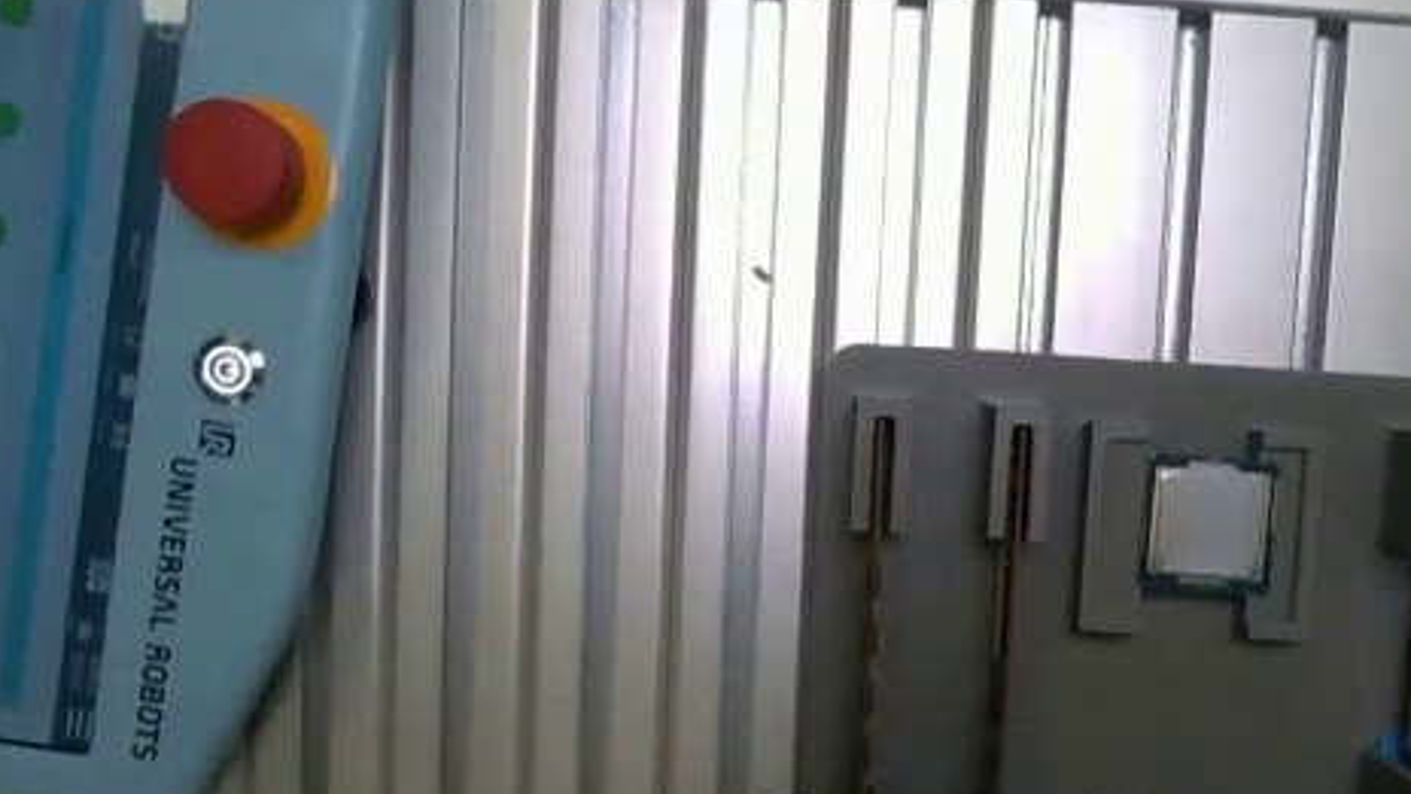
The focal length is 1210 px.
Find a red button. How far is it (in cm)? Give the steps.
Position in the image: (232, 159)
Opposite edges: (234, 98), (234, 232)
Size in the image = 232 - 98 = 134 px
True size ≈ 3.1 cm
Depth = focal length × true size / size in the image = 1210 × 3.1 / 134 = 28.0 cm
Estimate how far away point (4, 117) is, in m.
0.298
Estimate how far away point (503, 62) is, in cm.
32.9
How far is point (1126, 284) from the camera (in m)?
0.340
